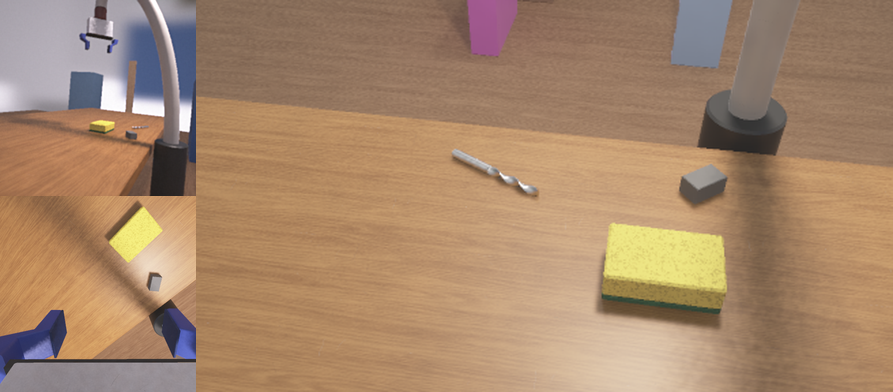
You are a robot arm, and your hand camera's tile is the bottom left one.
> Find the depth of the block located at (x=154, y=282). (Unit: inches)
15.7 inches.
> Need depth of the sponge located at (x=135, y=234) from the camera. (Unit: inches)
13.4 inches.
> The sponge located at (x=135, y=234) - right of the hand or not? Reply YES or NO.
YES.
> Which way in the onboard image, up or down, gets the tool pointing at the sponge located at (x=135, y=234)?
Up.
